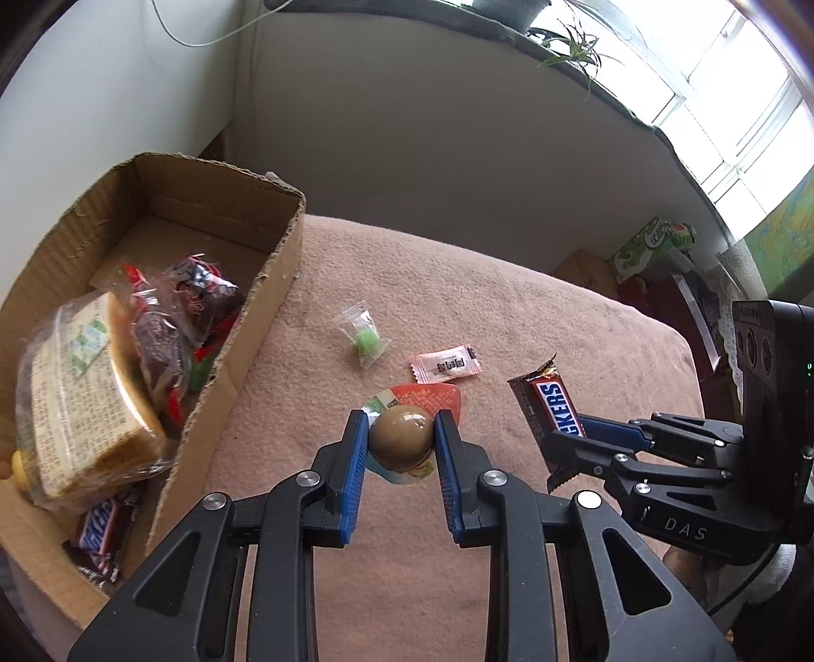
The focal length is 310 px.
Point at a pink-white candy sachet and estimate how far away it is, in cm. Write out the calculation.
Position in the image: (445, 367)
Edges: (412, 372), (477, 358)
Size in pixels = √((477 − 412)² + (372 − 358)²) = 66 px
Physical size ≈ 4.9 cm
Distance from the camera = focal length × physical size ÷ size in pixels = 310 × 4.9 ÷ 66 = 23.0 cm
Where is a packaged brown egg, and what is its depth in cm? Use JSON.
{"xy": [400, 442], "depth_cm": 10.8}
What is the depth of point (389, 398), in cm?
12.9
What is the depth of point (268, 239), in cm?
21.2
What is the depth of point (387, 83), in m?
0.443
